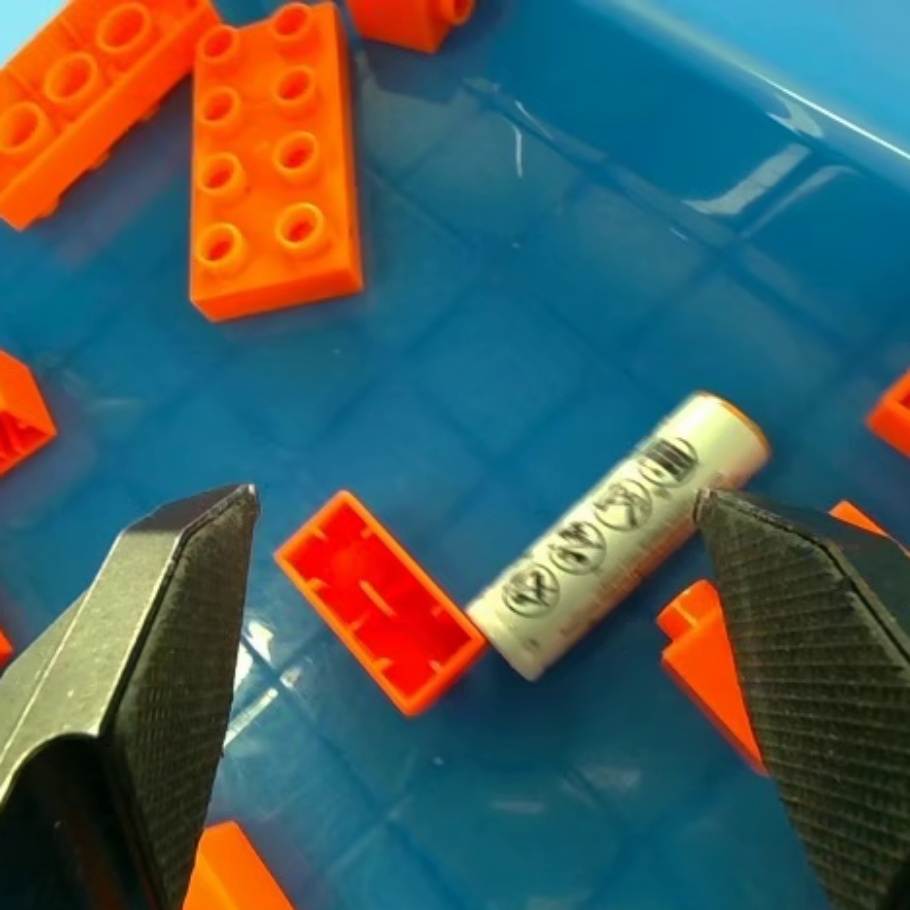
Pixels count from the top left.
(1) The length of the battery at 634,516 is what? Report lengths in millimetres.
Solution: Somewhere around 49 millimetres.
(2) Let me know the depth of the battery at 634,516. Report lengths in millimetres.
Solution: The depth is 110 millimetres.
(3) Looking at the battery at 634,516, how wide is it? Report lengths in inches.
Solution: Somewhere near 0.6 inches.
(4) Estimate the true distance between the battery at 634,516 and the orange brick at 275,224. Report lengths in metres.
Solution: I get 0.083 metres.
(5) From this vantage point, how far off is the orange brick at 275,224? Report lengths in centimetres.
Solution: 14.3 centimetres from the camera.
